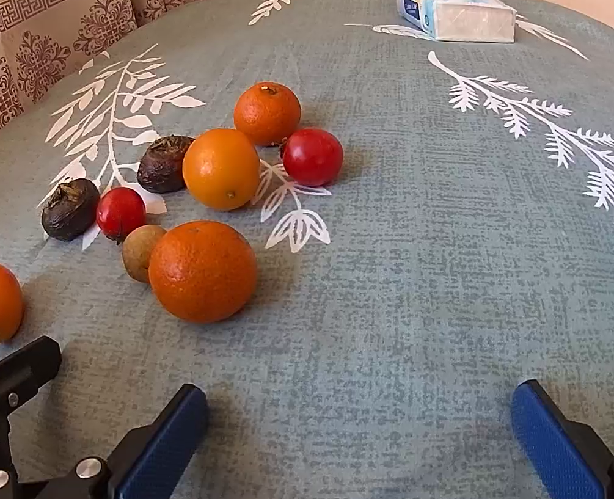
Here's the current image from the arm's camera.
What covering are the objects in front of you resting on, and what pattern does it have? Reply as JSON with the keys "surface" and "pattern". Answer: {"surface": "tablecloth", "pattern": "white leaves"}
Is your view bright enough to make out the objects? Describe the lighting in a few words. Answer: Yes, bright and even.
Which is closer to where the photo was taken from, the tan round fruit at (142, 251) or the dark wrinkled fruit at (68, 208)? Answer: tan round fruit
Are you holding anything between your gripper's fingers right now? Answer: No, there is nothing between my gripper's fingers.
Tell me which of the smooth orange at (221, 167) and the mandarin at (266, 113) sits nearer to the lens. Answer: smooth orange
